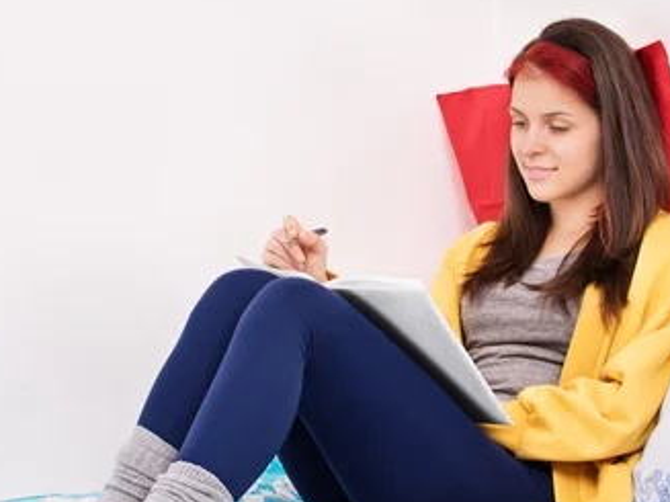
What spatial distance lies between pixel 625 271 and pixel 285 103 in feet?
3.01

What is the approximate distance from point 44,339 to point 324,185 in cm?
61

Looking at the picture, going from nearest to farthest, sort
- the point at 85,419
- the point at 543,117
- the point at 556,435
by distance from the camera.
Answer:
the point at 556,435 → the point at 543,117 → the point at 85,419

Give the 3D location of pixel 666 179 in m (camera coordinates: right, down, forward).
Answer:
(0.45, -0.10, 2.07)

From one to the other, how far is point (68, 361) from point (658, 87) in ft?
3.46

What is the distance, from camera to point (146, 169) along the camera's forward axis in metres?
2.55

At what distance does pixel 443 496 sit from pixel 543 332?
35 cm

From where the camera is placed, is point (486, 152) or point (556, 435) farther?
point (486, 152)

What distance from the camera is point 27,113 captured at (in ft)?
8.04

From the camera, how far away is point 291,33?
107 inches

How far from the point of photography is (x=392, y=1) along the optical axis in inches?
112

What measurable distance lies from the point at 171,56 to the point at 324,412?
1.03 m

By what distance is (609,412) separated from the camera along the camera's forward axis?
1819 millimetres

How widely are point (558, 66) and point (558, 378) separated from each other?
44cm

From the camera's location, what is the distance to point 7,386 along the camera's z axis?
2429 mm

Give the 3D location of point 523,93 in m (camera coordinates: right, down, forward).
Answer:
(0.27, -0.23, 2.15)

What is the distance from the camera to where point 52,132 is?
2471 mm

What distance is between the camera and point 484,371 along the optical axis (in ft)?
6.73

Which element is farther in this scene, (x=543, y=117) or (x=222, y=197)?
(x=222, y=197)

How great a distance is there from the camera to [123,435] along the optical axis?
255 centimetres

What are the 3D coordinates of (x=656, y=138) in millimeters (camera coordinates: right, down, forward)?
(446, -156, 2102)

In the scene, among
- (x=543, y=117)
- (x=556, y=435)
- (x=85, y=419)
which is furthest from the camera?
(x=85, y=419)

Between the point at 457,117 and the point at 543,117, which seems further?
the point at 457,117
